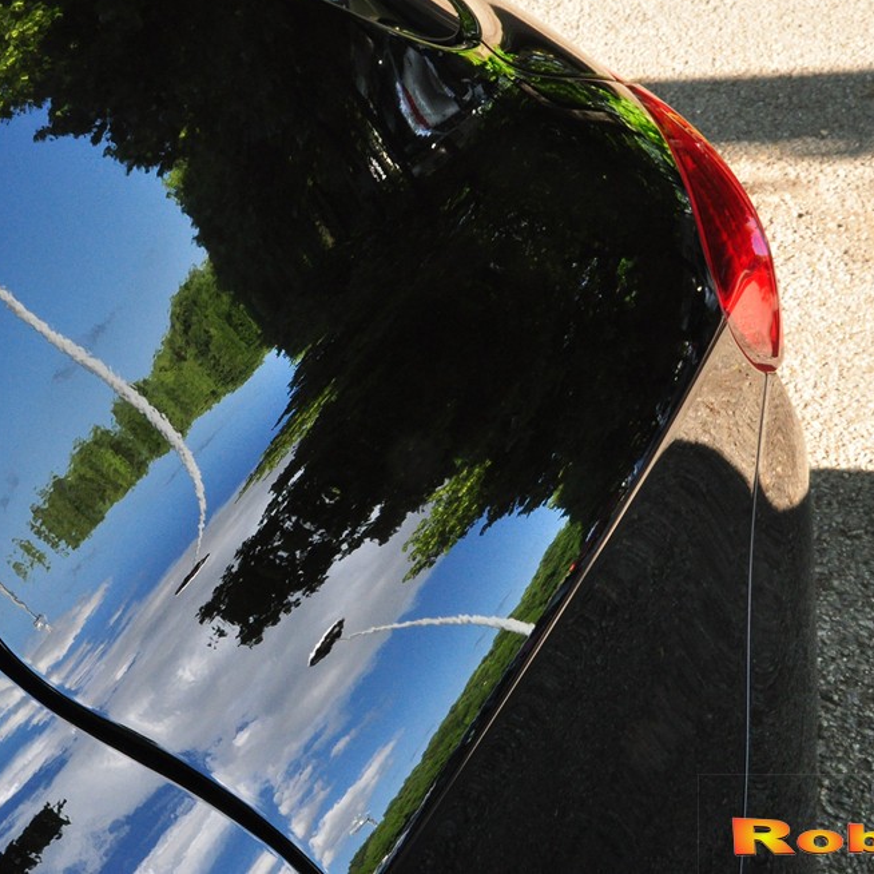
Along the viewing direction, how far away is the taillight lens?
1.81 meters.
